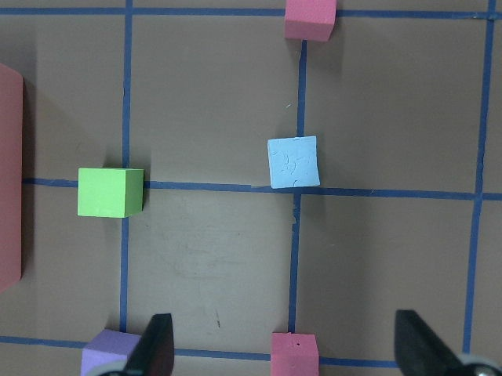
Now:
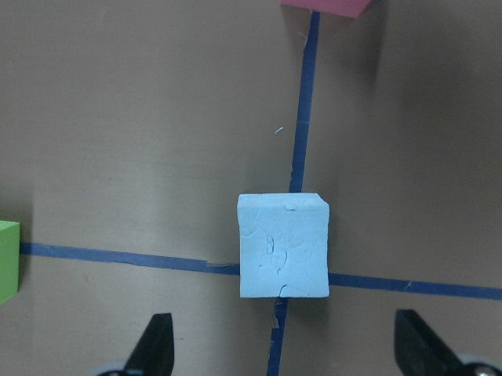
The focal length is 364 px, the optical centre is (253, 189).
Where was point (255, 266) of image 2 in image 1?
[279, 171]
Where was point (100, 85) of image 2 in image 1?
[187, 89]
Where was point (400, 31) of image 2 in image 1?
[352, 46]
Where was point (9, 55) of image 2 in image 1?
[138, 76]
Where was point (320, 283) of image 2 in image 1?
[314, 177]
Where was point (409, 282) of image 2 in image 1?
[372, 190]
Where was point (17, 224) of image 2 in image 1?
[142, 170]
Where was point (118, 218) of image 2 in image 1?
[199, 163]
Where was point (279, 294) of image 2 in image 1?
[293, 185]
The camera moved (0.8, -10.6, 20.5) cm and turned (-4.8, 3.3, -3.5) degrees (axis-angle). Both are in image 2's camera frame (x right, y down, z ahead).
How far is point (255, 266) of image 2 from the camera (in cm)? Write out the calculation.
In image 1: (279, 171)
Lens distortion: small
With the camera's turn undone = (279, 171) rotated by (4.8, -3.3, 3.5) degrees = (260, 141)
Parallax in y = 141 − 266 = -125 px
Pixels from centre = 141 − 189 = -48 px
Depth = (focal length × move down − pixels from centre × move ahead) ÷ parallax = (364 × (-10.6) − (-48) × 20.5) ÷ (-125) = (-3858.4 − (-984)) ÷ (-125) = -2874.4 ÷ (-125) = 23.0 cm
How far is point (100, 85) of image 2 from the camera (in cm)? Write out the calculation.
In image 1: (187, 89)
Lens distortion: small
With the camera's turn undone = (187, 89) rotated by (4.8, -3.3, 3.5) degrees = (170, 49)
Parallax in x = 170 − 100 = 70 px
Pixels from centre = 170 − 253 = -83 px
Depth = (focal length × move right − pixels from centre × move ahead) ÷ parallax = (364 × 0.8 − (-83) × 20.5) ÷ 70 = (291.2 − (-1701.5)) ÷ 70 = 1992.7 ÷ 70 = 28.5 cm
